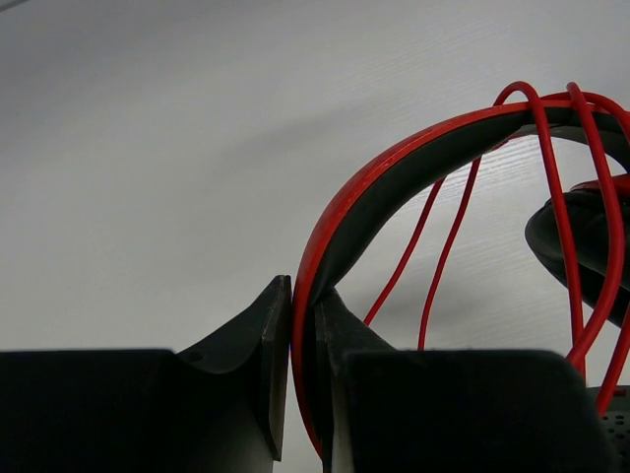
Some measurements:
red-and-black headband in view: Y.
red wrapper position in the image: Red wrapper not found.
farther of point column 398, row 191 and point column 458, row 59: Point column 458, row 59.
